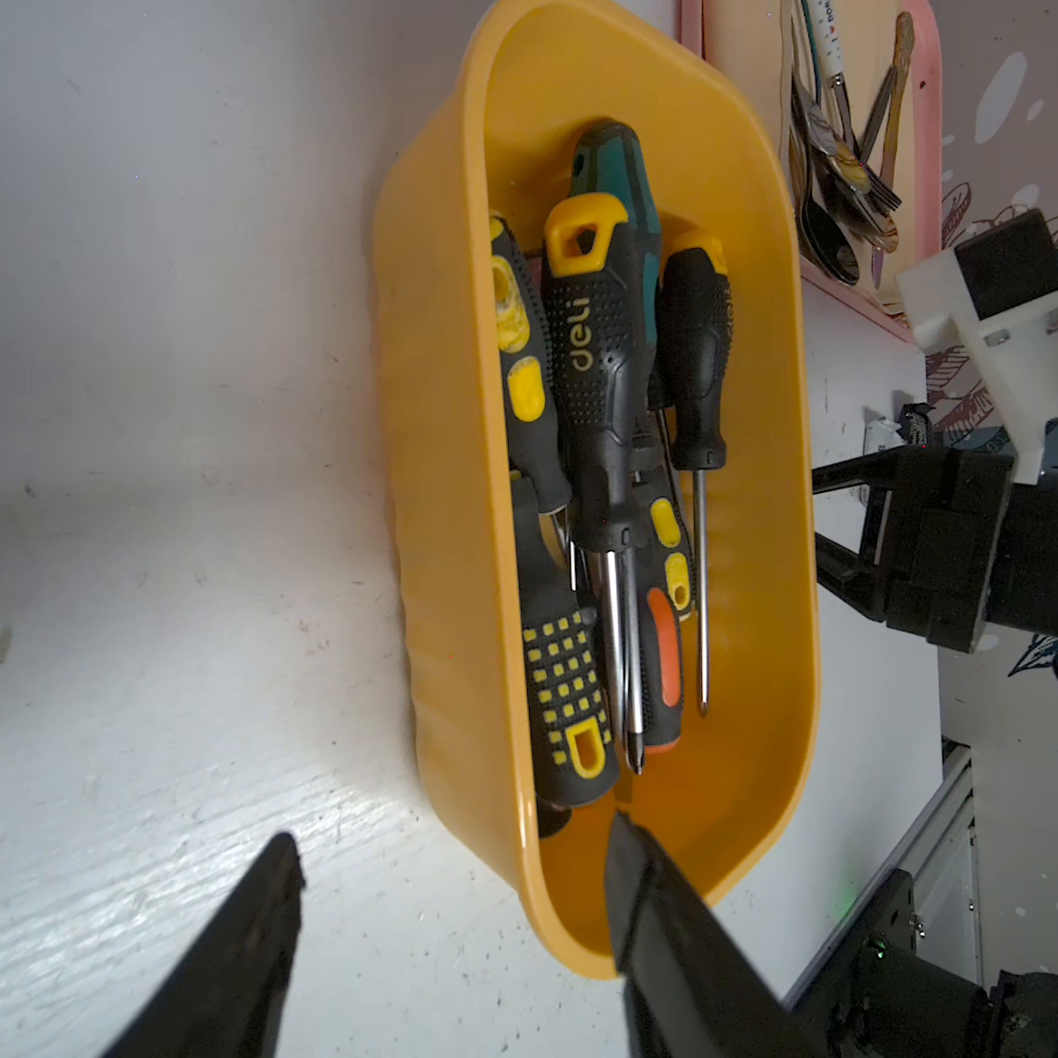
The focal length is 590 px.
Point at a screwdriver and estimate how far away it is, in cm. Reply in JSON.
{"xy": [592, 262], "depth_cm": 16.2}
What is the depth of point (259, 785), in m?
0.162
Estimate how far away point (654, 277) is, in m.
0.197
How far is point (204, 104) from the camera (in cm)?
15.3
